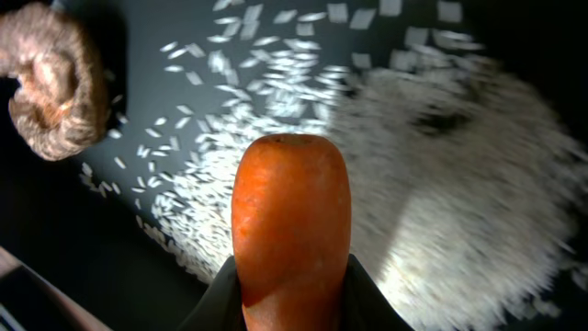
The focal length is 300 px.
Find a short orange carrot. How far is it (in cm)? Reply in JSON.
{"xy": [290, 192], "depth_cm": 7.3}
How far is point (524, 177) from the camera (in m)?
0.11
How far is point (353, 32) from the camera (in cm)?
10.8
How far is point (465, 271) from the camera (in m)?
0.13
